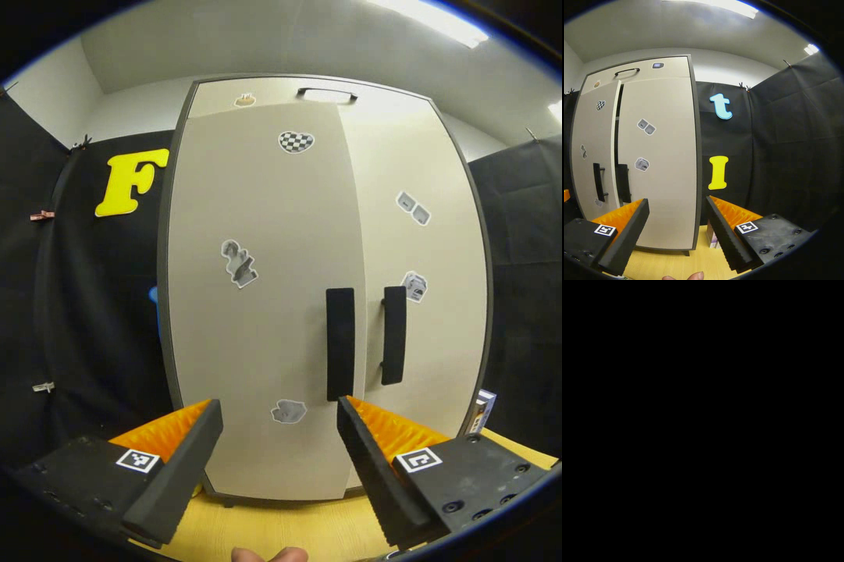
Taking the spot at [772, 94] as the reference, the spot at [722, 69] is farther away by 41 centimeters.
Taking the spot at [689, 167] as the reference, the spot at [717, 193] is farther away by 66 centimeters.
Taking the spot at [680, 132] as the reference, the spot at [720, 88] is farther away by 81 centimeters.
